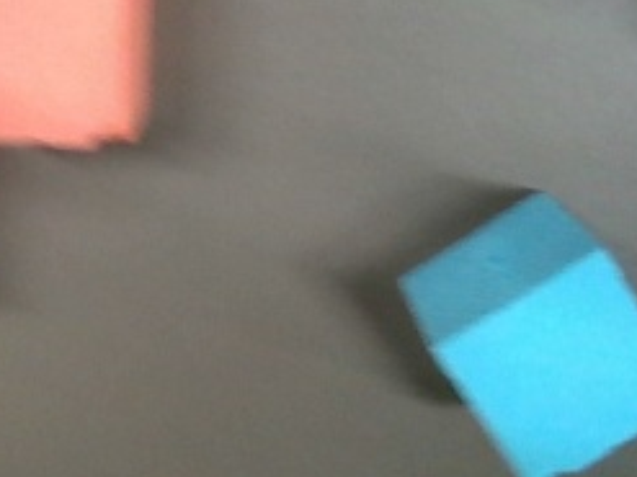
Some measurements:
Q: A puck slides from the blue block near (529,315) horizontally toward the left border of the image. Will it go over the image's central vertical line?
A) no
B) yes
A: B
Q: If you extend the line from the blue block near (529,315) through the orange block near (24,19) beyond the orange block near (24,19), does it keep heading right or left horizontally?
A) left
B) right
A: A
